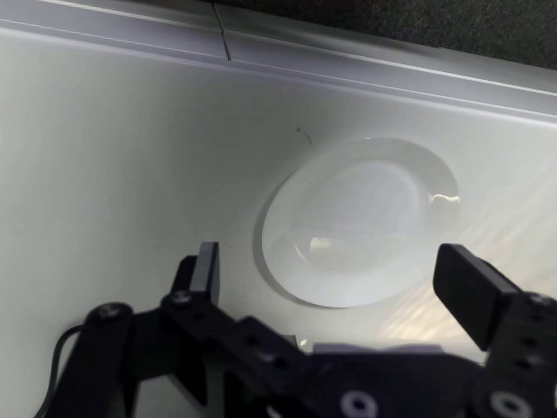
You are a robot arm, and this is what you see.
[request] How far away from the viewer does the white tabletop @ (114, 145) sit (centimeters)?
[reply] 31.5 centimeters.
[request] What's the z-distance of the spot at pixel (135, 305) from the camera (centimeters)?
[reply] 40.2 centimeters.
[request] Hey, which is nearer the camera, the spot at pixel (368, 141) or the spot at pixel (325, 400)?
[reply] The spot at pixel (325, 400).
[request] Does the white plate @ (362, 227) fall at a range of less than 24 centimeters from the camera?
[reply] No.
